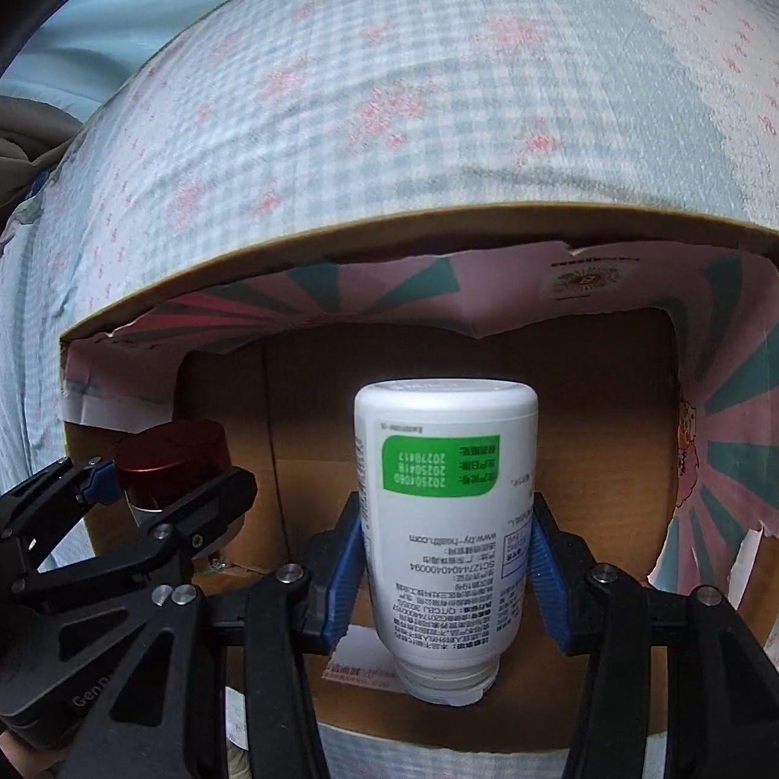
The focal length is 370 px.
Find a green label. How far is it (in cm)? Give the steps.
Position in the image: (417, 466)
Opposite edges: (382, 466), (498, 466)
Apparent size = 498 - 382 = 116 px
Physical size: about 2.6 cm
Distance = focal length * physical size / apparent size = 370 * 2.6 / 116 = 8.3 cm
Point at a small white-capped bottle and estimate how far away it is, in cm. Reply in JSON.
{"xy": [444, 450], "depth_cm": 7.8}
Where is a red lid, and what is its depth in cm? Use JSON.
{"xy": [161, 464], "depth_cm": 10.5}
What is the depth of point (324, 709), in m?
0.106
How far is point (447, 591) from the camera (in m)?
0.083
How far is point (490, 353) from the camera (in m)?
0.165
